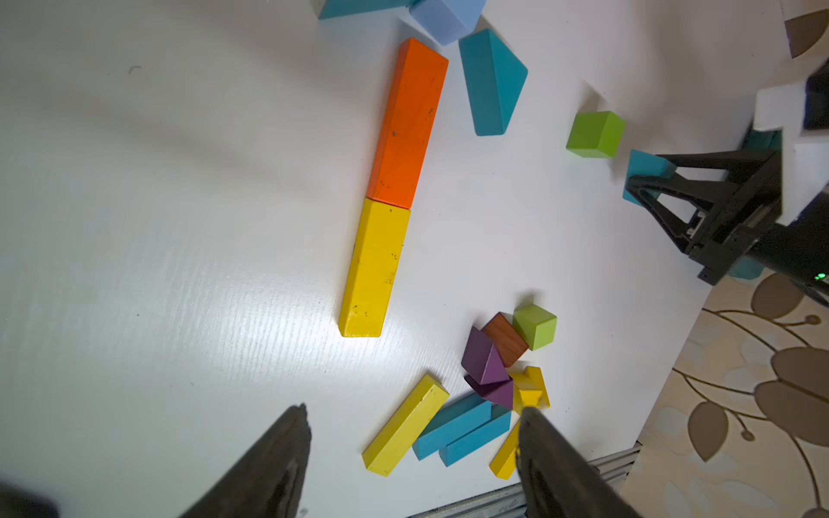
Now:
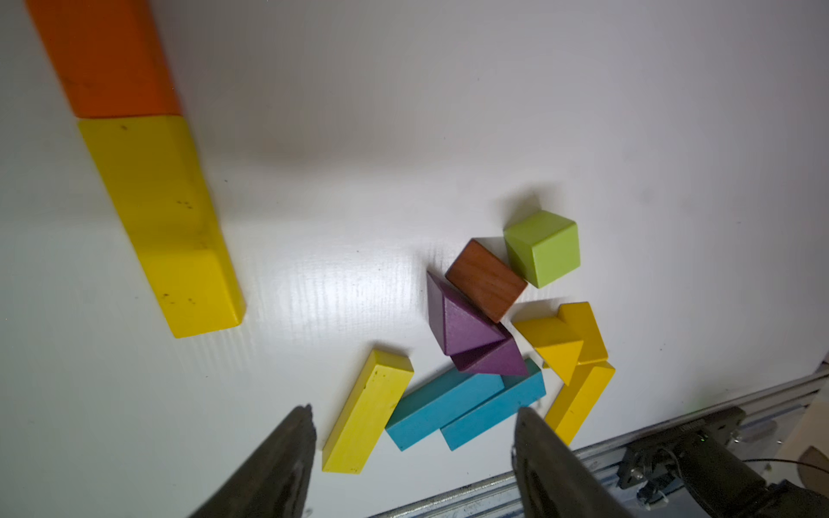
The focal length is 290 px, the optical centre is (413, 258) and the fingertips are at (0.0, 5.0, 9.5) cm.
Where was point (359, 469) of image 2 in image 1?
[388, 472]
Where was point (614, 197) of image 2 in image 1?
[566, 306]
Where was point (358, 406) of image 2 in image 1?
[411, 415]
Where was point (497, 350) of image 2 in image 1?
[504, 387]
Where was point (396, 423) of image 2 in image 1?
[425, 434]
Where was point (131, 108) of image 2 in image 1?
[398, 203]
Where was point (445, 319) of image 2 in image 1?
[488, 358]
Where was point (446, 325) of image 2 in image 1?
[487, 362]
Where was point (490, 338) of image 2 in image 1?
[503, 378]
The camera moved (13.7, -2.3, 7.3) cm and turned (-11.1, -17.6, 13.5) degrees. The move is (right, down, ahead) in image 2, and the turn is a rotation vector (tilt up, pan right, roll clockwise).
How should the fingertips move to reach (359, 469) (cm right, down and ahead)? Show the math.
Same point in image 1: (388, 472)
Lens distortion: small
Without the rotation = (388, 472) rotated by (11.1, 17.6, -13.5) degrees = (517, 392)
Disparity in x = 517 − 359 = 158 px
Pixels from centre = 517 − 413 = 104 px
Depth = (focal length × move right − pixels from centre × move ahead) ÷ disparity = (290 × 13.7 − 104 × 7.3) ÷ 158 = (3973 − 759.2) ÷ 158 = 3213.8 ÷ 158 = 20.3 cm
Right of the camera ≈ -3.8 cm
Down from the camera ≈ 13.9 cm
Offset = (right, down, depth) − fingertips = (-3.8, 13.9, 20.3) − (0.0, 5.0, 9.5) = (-3.8, 8.9, 10.8) cm
Between the fingers? no
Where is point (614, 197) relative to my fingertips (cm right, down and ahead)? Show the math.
Same point in image 1: (566, 306)
Lens distortion: small
Without the rotation = (566, 306) rotated by (11.1, 17.6, -13.5) degrees = (709, 196)
Disparity in x = 709 − 614 = 95 px
Pixels from centre = 709 − 413 = 296 px
Depth = (focal length × move right − pixels from centre × move ahead) ÷ disparity = (290 × 13.7 − 296 × 7.3) ÷ 95 = (3973 − 2160.8) ÷ 95 = 1812.2 ÷ 95 = 19.1 cm
Right of the camera ≈ 13.2 cm
Down from the camera ≈ -3.7 cm
Offset = (right, down, depth) − fingertips = (13.2, -3.7, 19.1) − (0.0, 5.0, 9.5) = (13.2, -8.7, 9.6) cm
Between the fingers? no
